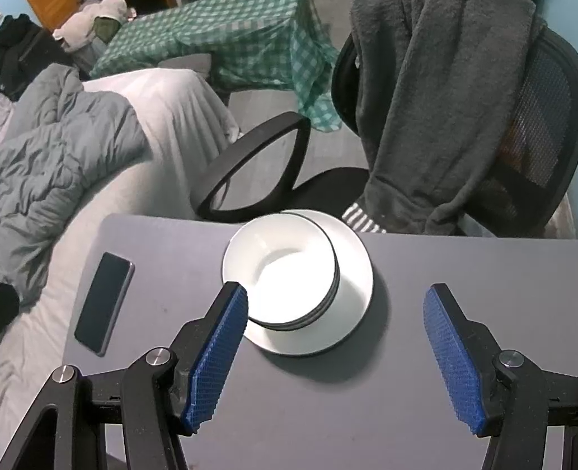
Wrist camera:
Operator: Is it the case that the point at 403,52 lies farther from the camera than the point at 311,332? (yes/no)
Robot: Yes
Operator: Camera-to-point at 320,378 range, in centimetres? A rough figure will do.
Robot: 36
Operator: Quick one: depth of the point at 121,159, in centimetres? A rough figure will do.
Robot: 87
